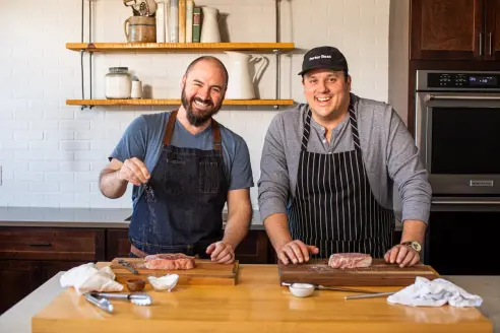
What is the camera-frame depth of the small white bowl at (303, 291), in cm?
205.9
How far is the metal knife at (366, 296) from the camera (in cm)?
205.5
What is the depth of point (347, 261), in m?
2.285
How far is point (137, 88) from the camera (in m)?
4.289
